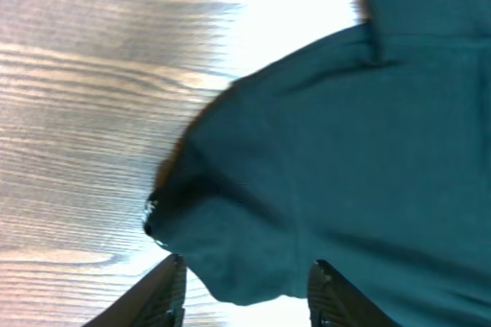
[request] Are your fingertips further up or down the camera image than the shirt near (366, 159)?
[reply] The fingertips are further down in the camera image.
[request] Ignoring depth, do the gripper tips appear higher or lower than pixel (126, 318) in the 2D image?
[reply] In the 2D image, the gripper tips appear higher than pixel (126, 318).
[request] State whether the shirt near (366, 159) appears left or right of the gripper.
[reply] It's right for the shirt.
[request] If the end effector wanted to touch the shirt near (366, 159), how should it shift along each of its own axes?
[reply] It's 9.5 cm to the right, 3.7 cm down and 15.5 cm forward.
